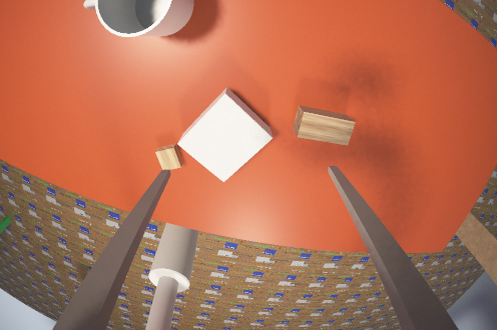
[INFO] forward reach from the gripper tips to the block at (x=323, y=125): 170 mm.
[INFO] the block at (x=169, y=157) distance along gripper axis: 183 mm.
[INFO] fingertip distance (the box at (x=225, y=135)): 169 mm.
